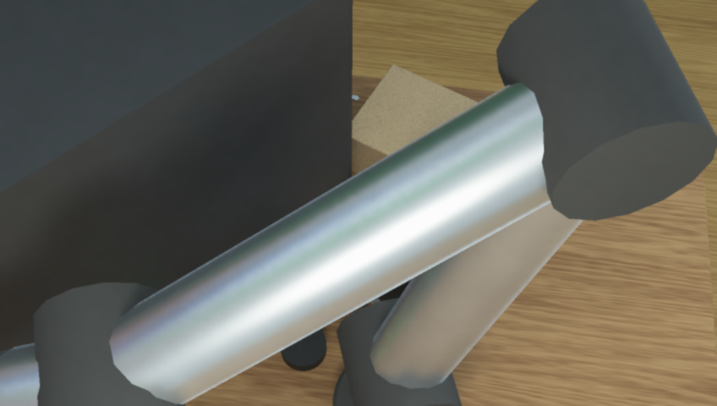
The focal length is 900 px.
Prompt: The cap at (306, 352) or the spot at (660, 165): which one is nearer the camera?
Response: the spot at (660, 165)

Prompt: How far back is the spot at (210, 221) relative to the spot at (68, 403), as seen by the camera?
Response: 13.9 in

Prompt: Farther one, the spot at (18, 325) or the spot at (572, 20)?
Response: the spot at (18, 325)

Prompt: need distance the cap at (306, 352) to the spot at (210, 221)
Response: 7.1 in

Prompt: The spot at (29, 30) is how far from the camera?
Response: 30.4 in

